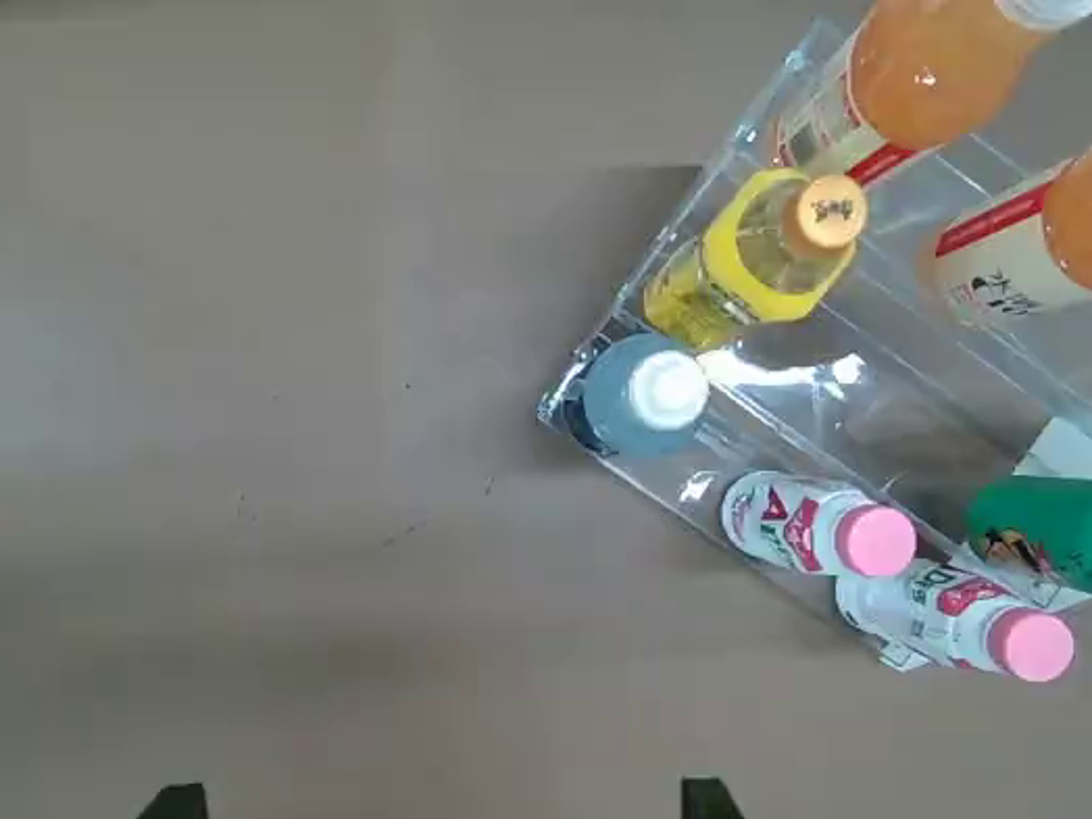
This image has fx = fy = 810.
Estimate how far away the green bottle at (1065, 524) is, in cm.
47.6
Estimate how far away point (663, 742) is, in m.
0.650
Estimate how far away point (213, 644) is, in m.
0.636
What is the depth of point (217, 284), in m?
0.614
